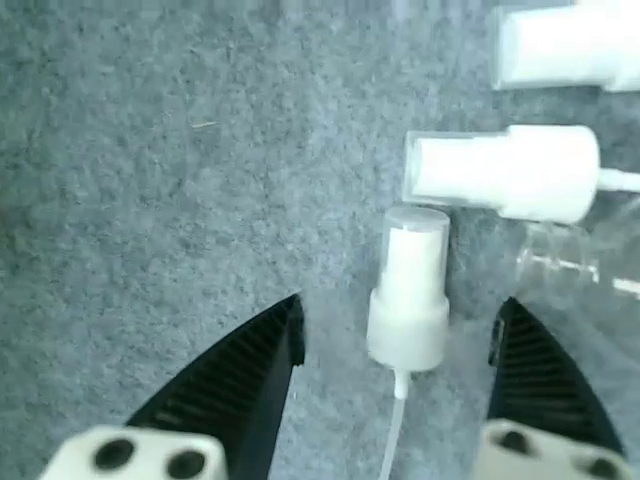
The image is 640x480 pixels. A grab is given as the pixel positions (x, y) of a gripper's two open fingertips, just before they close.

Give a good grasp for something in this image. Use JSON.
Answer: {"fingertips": [[337, 278], [486, 288]]}

